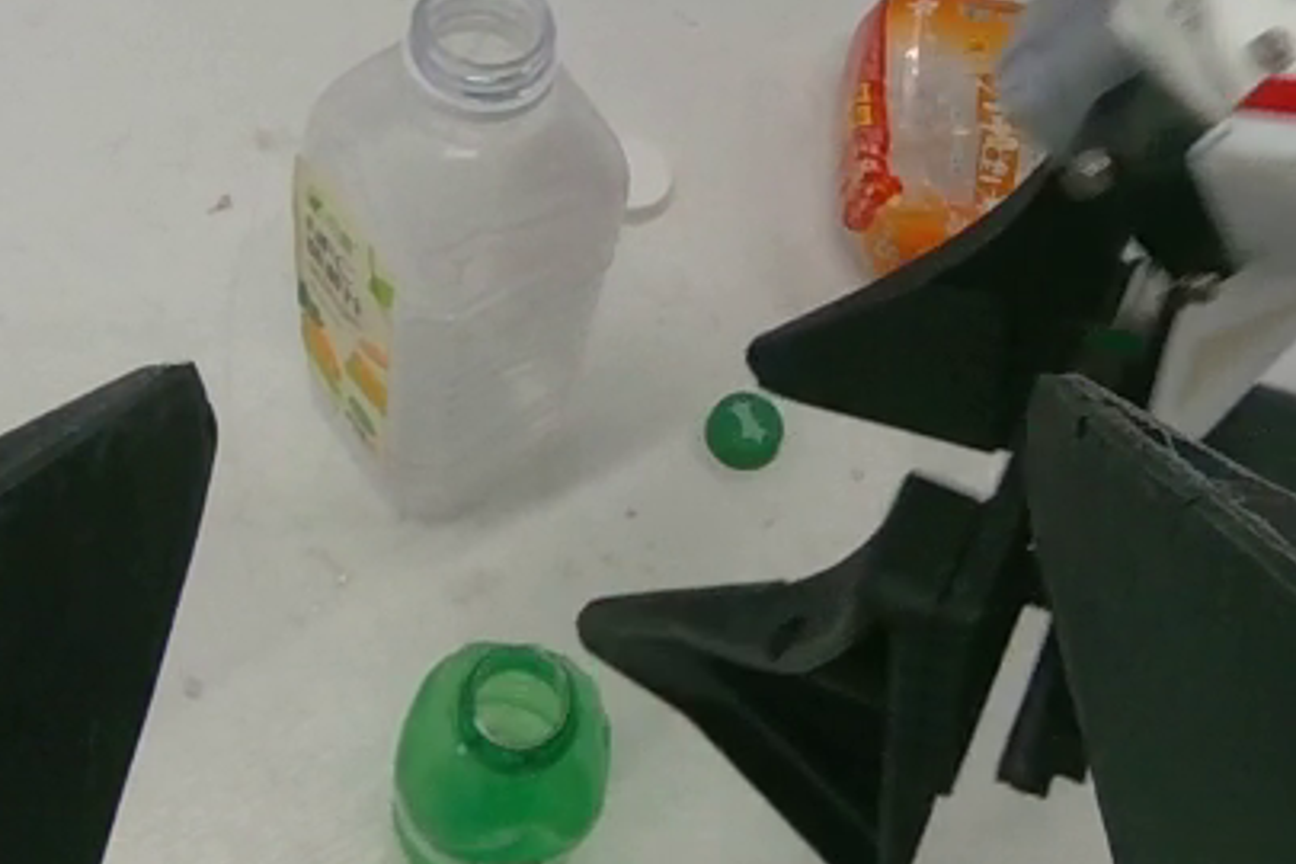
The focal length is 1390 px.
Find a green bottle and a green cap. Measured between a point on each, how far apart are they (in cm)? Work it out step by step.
Green bottle: pixel (504, 747), depth ≈ 33.6 cm
Green cap: pixel (750, 452), depth ≈ 54.4 cm
Difference in the image plane ≈ 8.4 cm
Depth difference = 54.4 - 33.6 = 20.8 cm
Total distance = sqrt(difference in the image plane^2 + depth difference^2) = sqrt(8.4^2 + 20.8^2) = 22.4 cm
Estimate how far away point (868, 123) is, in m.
0.583
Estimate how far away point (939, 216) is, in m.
0.558
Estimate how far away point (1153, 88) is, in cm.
16.5
